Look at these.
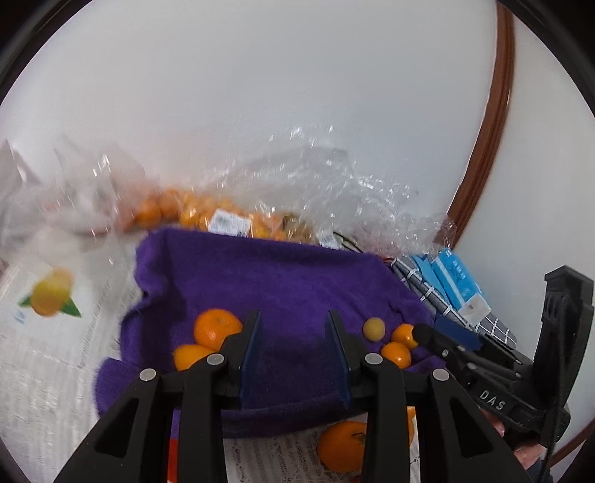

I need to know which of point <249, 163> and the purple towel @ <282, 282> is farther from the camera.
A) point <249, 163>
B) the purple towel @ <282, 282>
A) point <249, 163>
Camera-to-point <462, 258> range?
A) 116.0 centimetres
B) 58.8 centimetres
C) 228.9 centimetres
B) 58.8 centimetres
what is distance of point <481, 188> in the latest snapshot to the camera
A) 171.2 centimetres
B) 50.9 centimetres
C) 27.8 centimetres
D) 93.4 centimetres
B) 50.9 centimetres
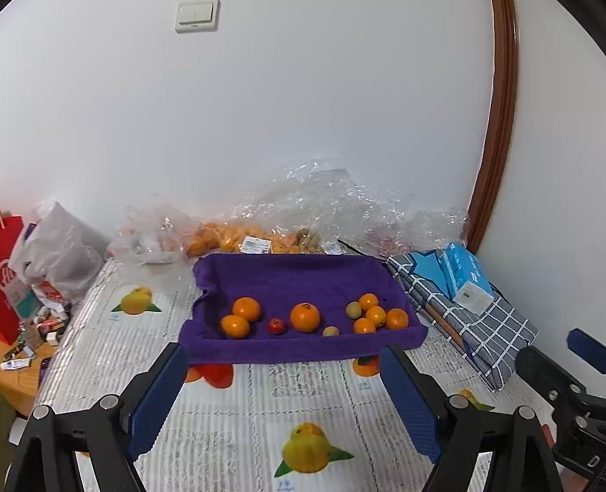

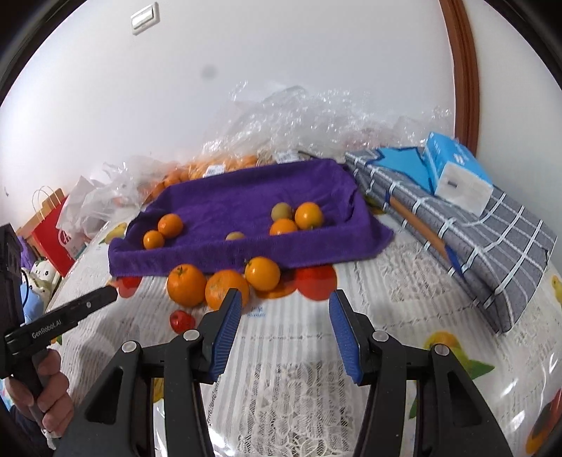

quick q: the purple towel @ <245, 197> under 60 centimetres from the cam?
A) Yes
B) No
A) Yes
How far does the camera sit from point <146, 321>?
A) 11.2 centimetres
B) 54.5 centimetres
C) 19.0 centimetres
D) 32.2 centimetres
C) 19.0 centimetres
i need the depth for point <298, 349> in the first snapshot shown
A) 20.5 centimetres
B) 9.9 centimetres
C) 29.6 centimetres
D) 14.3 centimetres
A) 20.5 centimetres
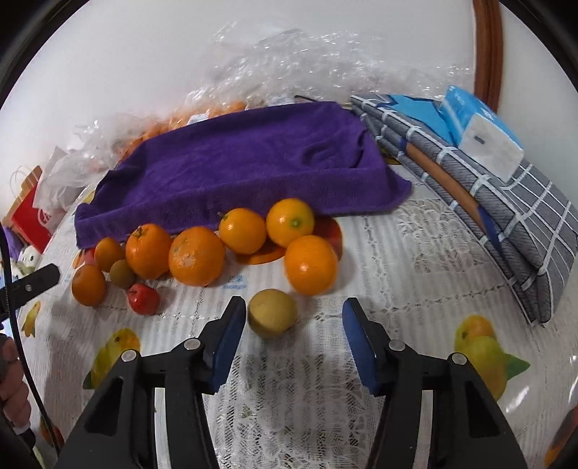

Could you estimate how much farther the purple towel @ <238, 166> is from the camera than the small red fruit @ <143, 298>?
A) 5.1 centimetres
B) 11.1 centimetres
B) 11.1 centimetres
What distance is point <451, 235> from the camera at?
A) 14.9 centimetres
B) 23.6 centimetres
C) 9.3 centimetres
A) 14.9 centimetres
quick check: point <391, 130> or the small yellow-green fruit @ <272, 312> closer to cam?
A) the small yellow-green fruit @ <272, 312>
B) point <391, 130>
A) the small yellow-green fruit @ <272, 312>
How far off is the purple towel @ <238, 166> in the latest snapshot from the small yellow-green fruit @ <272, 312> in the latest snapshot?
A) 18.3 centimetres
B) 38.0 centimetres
A) 18.3 centimetres
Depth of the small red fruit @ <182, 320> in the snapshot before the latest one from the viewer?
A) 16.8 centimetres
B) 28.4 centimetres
A) 16.8 centimetres
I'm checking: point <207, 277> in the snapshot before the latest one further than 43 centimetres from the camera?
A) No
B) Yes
A) No
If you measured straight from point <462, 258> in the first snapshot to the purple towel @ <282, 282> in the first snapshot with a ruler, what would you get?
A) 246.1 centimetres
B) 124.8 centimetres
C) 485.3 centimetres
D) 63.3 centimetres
D) 63.3 centimetres
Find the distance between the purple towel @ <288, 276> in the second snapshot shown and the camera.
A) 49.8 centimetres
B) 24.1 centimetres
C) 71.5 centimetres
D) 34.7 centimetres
A) 49.8 centimetres
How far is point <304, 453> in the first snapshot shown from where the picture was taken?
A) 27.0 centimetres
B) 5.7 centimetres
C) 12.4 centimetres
C) 12.4 centimetres
